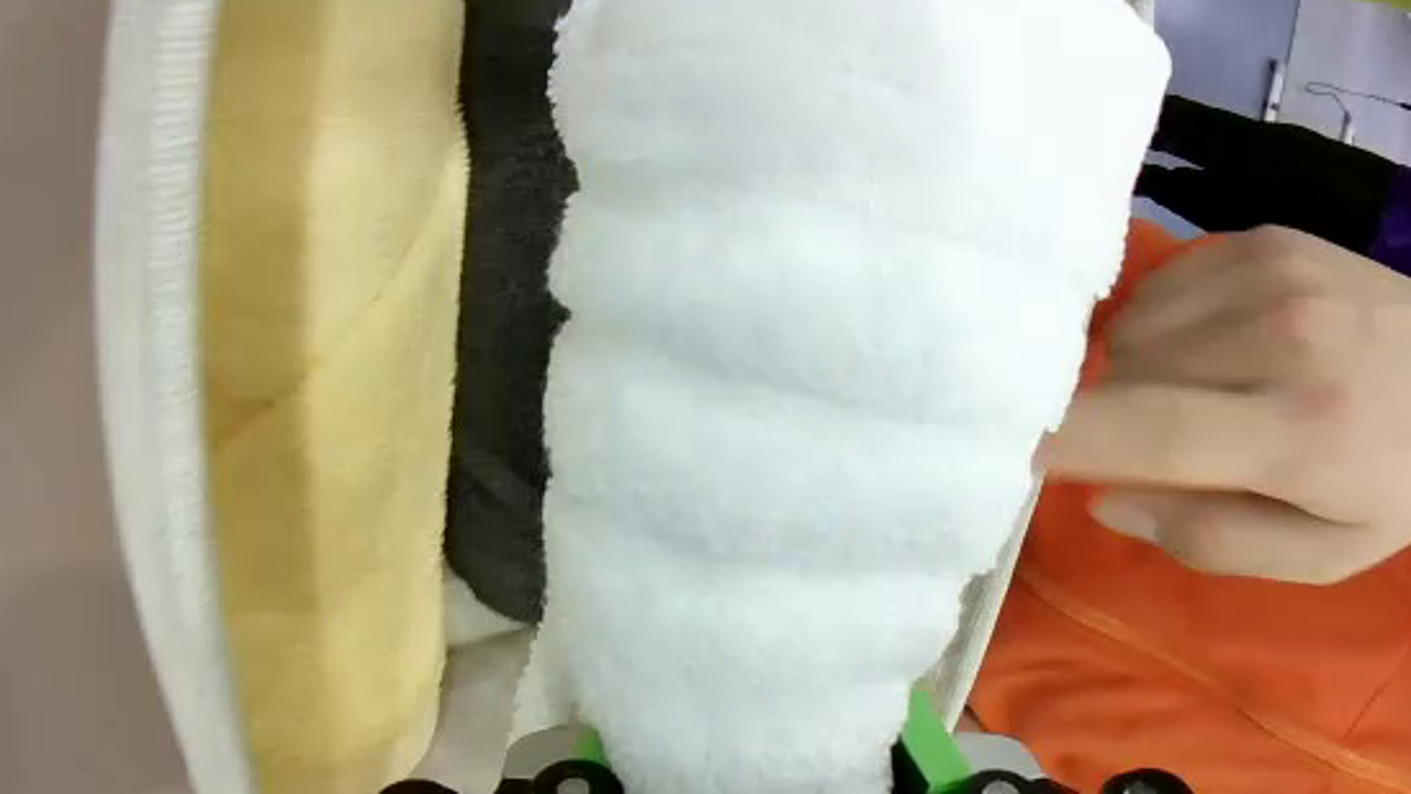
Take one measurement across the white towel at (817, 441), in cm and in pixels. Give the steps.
Real span ≈ 5.8 cm
Edge pixels: (551, 375), (1027, 494)
Span in pixels = √((1027 - 551)² + (494 - 375)²) = 491 px
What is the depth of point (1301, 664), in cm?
44.2
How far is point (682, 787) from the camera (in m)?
0.107
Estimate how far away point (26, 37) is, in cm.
15.8
